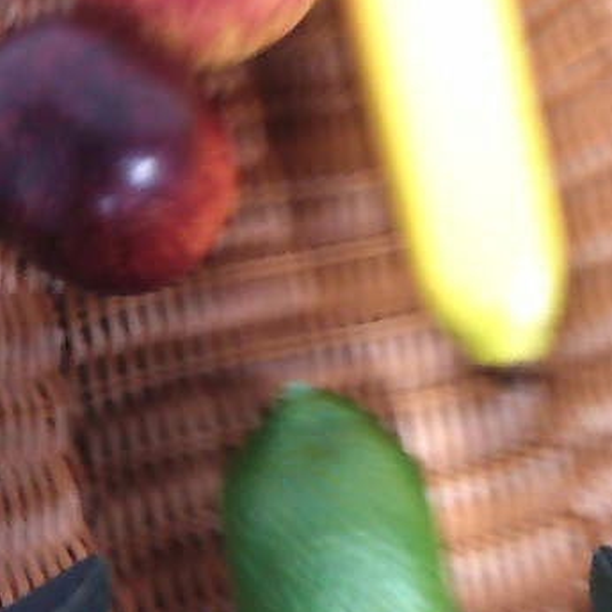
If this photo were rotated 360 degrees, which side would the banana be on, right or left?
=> right
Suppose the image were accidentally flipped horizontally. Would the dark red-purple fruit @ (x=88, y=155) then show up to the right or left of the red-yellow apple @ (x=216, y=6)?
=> right
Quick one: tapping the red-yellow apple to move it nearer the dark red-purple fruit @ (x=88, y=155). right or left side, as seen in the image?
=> right
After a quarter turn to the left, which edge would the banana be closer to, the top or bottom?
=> top
